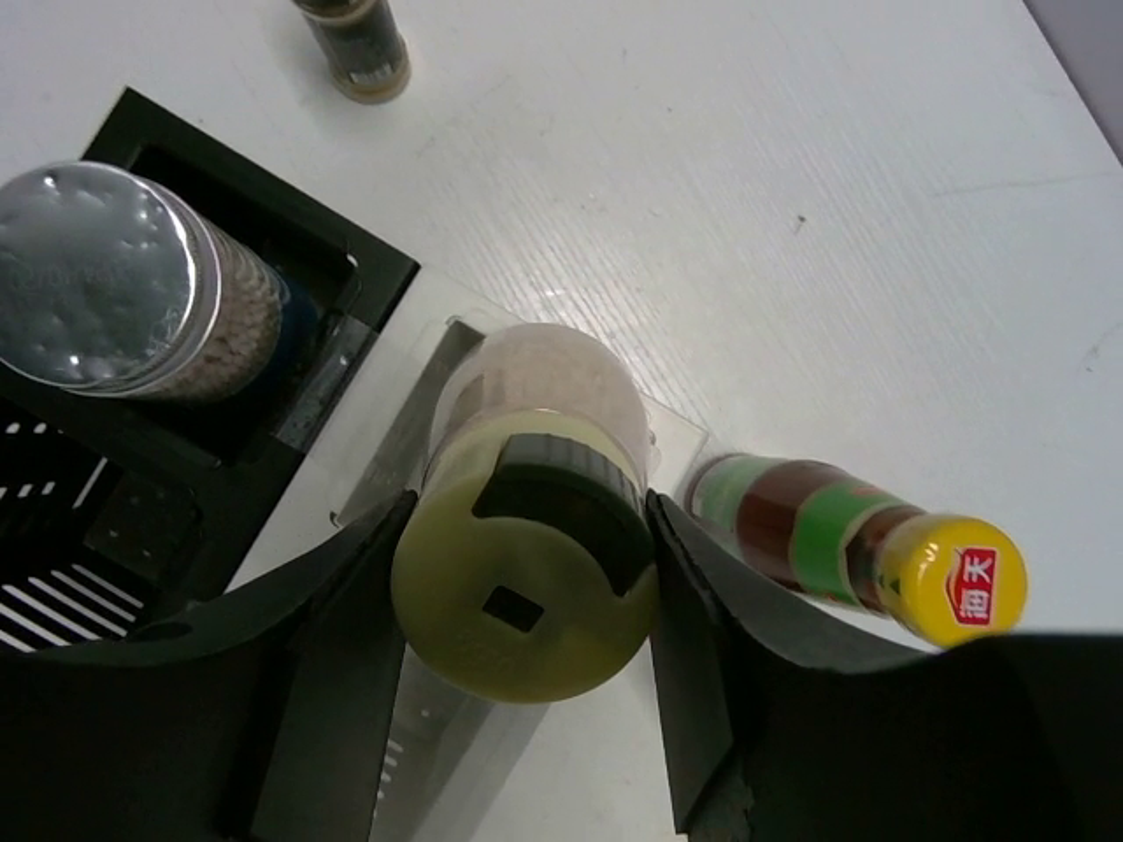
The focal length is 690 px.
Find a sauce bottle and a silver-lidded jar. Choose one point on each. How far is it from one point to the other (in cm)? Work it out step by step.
Sauce bottle: pixel (809, 525), depth ≈ 21.7 cm
Silver-lidded jar: pixel (130, 299), depth ≈ 16.8 cm
Difference in the image plane ≈ 19.6 cm
Depth difference = 21.7 − 16.8 = 4.9 cm
Total distance = √(difference in the image plane² + depth difference²) = √(19.6² + 4.9²) = 20.2 cm
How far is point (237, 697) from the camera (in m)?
0.067
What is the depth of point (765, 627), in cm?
7.8
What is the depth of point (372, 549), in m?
0.113
